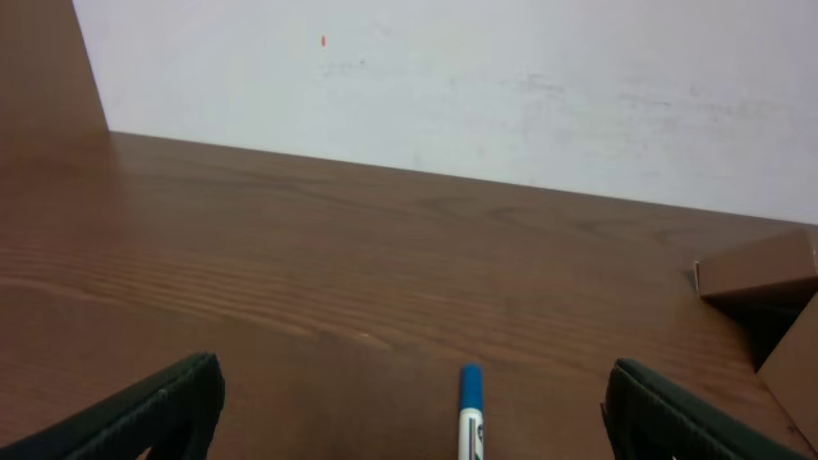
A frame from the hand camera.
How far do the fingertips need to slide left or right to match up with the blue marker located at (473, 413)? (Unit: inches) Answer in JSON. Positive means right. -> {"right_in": 1.6}
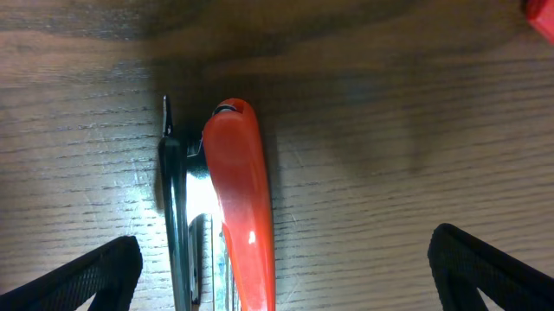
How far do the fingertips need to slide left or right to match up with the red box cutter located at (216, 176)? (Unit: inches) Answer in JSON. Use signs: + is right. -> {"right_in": -0.7}
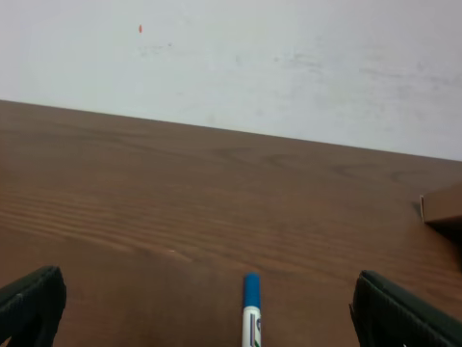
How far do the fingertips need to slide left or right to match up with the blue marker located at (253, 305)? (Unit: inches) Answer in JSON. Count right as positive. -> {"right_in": 1.6}
